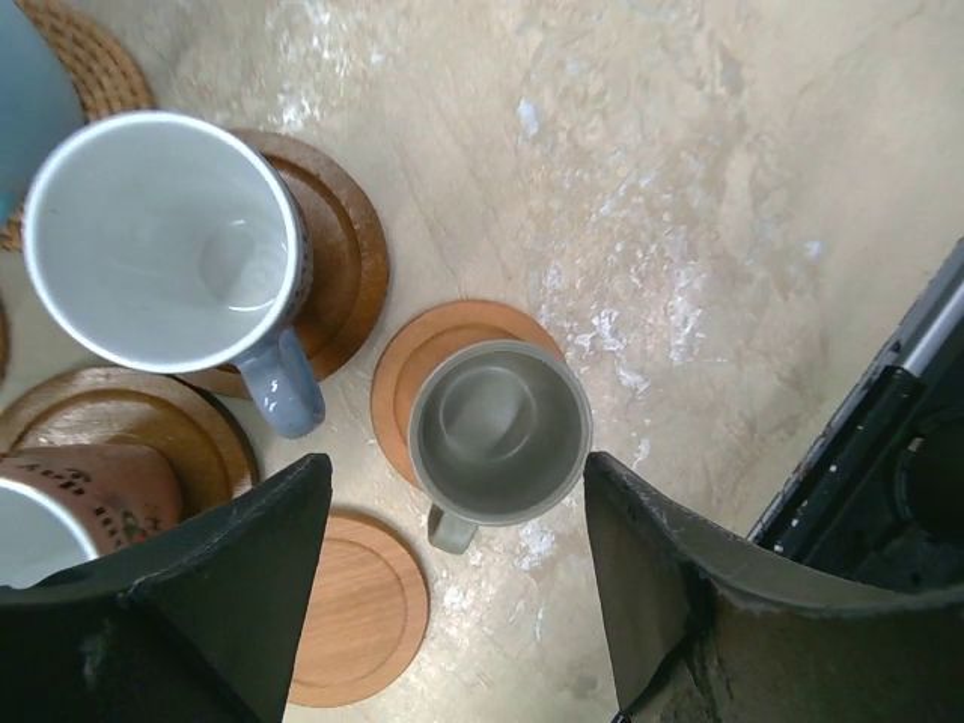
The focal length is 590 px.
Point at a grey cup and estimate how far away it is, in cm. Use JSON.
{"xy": [500, 430], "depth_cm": 25.5}
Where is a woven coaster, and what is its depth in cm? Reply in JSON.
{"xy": [106, 74], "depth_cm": 23.1}
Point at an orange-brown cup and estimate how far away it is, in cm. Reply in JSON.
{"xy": [79, 503], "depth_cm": 16.2}
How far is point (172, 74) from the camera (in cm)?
23.9
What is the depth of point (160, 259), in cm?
20.3
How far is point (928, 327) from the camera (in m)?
0.287
